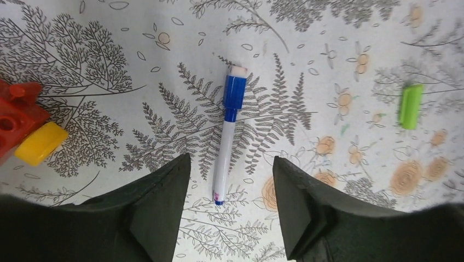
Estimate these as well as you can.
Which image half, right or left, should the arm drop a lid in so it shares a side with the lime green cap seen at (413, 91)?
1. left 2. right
2
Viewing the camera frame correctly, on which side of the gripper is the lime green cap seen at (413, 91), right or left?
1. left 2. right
2
